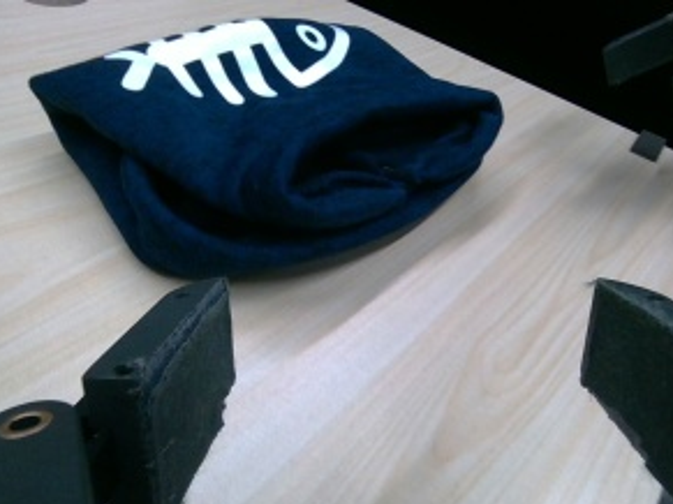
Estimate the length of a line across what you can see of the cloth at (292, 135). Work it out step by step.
Physical size ~ 19.9 cm
Edges: (93, 185), (477, 89)
Size in pixels = sqrt((477 - 93)**2 + (185 - 89)**2) = 396 px
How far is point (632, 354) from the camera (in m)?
0.083
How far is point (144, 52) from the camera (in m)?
0.249
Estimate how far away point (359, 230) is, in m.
0.223
